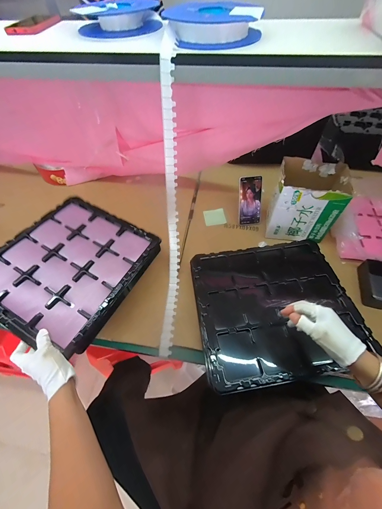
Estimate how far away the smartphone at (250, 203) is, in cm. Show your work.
Edge pixels: (251, 176), (250, 224)
Actual size parallel to the image plane ~ 16.6 cm
Apparent size = sqrt((251 - 250)**2 + (224 - 176)**2) = 48 px
Focal length ~ 220 px
Distance from the camera = focal length * actual size / apparent size = 220 * 16.6 / 48 = 76.1 cm
